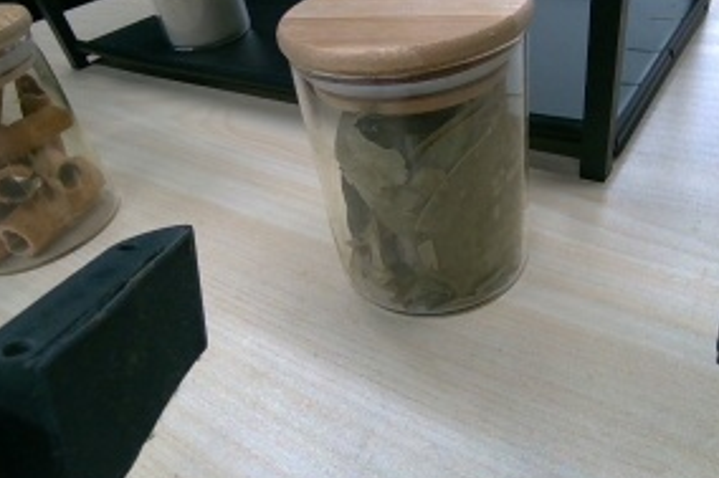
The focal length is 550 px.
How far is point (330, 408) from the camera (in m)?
0.152
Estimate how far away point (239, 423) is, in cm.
15.2
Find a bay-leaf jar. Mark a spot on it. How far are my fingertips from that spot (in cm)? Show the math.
Where the fingertips would meet: at (451, 241), depth ≈ 11.2 cm
Bay-leaf jar: at (416, 142), depth ≈ 13.9 cm
Forward = object depth − fingertip depth = 13.9 − 11.2 = 2.7 cm
Right of the fingertips ≈ -0.7 cm
Down from the fingertips ≈ -2.3 cm
Distance = √(forward² + right² + down²) = √(2.7² + (-0.7)² + (-2.3)²) = 3.6 cm
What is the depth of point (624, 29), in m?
0.187
